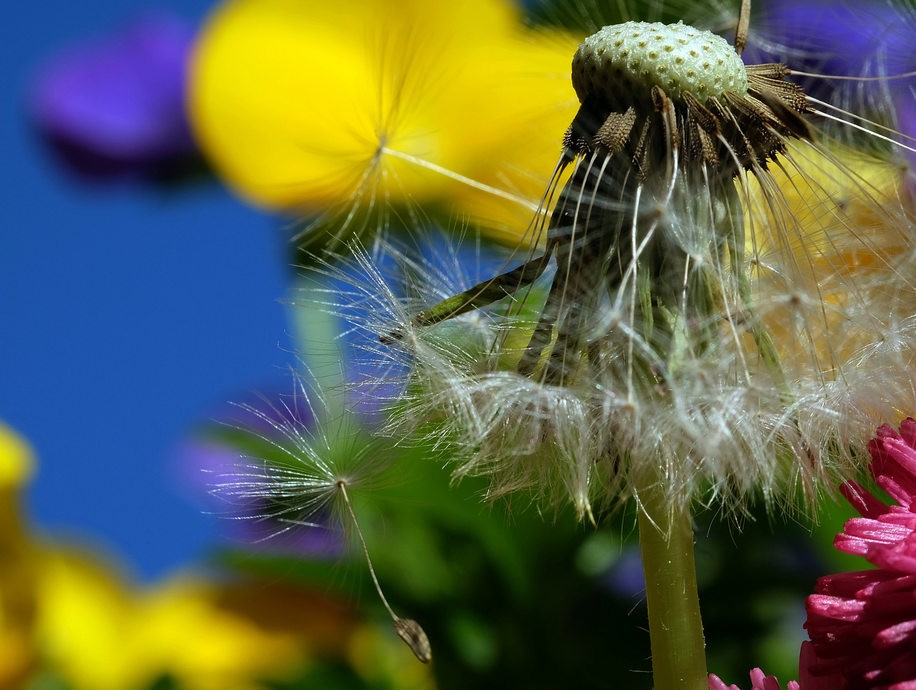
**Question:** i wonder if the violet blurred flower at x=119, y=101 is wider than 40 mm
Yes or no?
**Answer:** No

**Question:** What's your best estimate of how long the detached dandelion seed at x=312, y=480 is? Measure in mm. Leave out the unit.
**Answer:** 15

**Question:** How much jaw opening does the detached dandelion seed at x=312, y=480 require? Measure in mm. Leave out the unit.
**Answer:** 7

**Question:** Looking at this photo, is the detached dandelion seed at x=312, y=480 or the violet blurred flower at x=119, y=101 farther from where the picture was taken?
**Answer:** violet blurred flower

